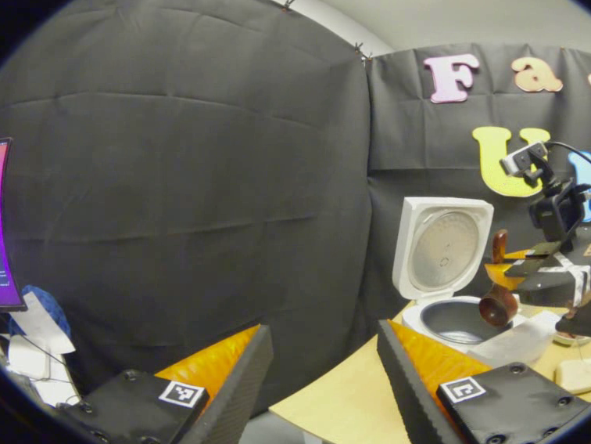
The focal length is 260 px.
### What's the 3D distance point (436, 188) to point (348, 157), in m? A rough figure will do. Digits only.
0.44

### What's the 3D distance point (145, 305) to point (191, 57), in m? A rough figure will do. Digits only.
0.84

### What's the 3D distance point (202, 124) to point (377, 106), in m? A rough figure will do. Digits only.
1.00

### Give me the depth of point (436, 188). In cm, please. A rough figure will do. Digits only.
96

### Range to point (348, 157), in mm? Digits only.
1113

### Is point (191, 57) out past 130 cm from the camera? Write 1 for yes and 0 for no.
0

